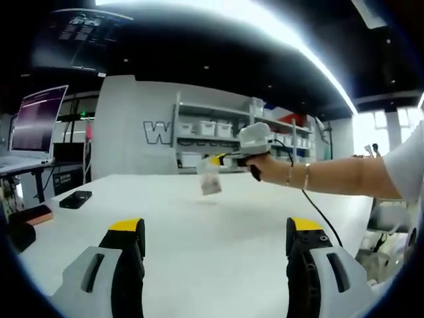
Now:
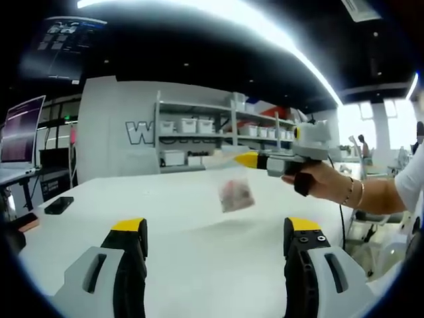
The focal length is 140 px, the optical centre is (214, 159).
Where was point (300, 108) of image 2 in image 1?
[317, 115]
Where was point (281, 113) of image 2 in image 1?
[298, 120]
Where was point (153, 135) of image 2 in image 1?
[171, 136]
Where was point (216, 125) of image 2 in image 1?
[234, 129]
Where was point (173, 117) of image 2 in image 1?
[192, 119]
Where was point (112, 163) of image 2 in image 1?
[127, 161]
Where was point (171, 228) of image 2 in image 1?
[202, 227]
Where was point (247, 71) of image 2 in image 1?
[266, 77]
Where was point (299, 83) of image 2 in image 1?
[317, 90]
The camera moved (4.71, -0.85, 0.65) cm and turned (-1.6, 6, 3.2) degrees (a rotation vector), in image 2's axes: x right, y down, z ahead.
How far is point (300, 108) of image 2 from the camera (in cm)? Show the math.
Same point in image 1: (317, 115)
Lens distortion: too large to triangulate
Estimated depth ≈ 512.6 cm
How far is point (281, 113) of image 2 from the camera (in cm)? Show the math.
Same point in image 1: (298, 120)
Lens distortion: too large to triangulate
Estimated depth ≈ 500.6 cm
